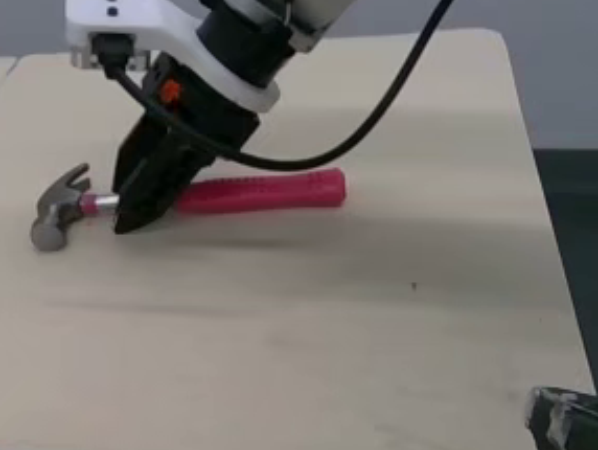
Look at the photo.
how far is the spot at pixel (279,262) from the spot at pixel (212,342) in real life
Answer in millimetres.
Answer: Close to 68 mm.
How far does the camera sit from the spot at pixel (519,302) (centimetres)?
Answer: Maybe 42 cm.
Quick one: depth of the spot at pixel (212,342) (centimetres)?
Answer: Looks like 40 cm.
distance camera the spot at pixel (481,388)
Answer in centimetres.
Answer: 37 cm.
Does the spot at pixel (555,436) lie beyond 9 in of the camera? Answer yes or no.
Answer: no
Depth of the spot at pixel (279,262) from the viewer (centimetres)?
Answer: Roughly 44 cm.
